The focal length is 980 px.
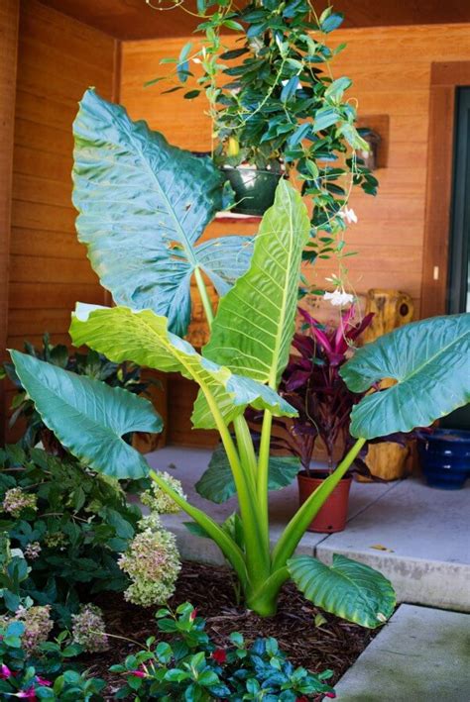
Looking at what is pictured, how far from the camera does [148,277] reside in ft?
10.8

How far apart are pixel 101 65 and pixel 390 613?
3.73 m

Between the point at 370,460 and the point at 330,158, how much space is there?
2.01 m

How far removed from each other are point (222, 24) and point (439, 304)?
7.17 feet

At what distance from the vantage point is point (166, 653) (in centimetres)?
215

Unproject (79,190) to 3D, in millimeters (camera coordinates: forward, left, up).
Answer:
(3291, 522, 540)

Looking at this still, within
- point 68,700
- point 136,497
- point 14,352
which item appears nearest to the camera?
point 68,700

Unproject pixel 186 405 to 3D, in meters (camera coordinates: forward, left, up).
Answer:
(5.50, 0.27, -0.31)

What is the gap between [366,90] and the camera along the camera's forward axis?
4988 mm

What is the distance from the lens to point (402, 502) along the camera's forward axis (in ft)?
14.1

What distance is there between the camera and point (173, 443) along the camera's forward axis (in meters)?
5.59

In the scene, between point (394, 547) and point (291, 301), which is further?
point (394, 547)

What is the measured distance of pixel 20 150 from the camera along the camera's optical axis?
4.72 meters

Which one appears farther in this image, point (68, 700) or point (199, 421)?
point (199, 421)

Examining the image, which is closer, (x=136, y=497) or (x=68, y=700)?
(x=68, y=700)

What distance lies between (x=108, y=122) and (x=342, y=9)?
1851 mm

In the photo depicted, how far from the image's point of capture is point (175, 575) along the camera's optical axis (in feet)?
9.62

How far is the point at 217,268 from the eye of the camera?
3.43 meters

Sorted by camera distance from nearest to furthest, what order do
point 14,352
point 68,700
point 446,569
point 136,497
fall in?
point 68,700 < point 14,352 < point 446,569 < point 136,497

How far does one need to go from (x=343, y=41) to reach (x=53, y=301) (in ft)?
6.58

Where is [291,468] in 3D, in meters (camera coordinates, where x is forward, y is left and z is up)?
(3.43, -0.20, -0.41)

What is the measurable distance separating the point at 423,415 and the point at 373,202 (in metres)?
2.52

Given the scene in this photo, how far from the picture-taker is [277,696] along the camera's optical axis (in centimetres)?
208
